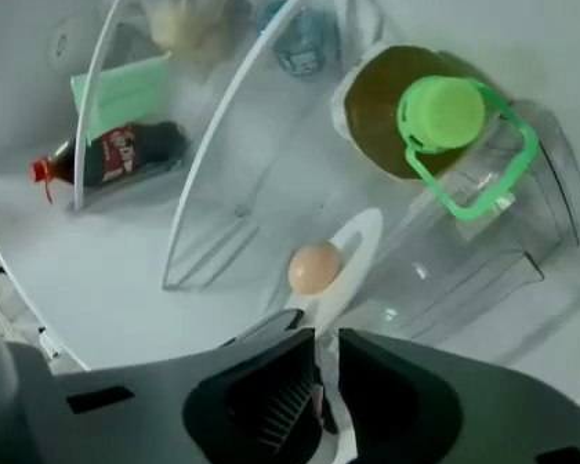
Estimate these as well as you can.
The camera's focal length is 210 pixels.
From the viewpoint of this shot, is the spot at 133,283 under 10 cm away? No
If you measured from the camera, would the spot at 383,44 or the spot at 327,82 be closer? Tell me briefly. The spot at 383,44, by the look of it.
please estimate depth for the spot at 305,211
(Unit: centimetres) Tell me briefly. I'd say 47.6 cm.
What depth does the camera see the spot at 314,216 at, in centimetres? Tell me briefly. 47.4 cm from the camera.
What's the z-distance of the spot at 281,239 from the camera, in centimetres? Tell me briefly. Its depth is about 51.7 cm.
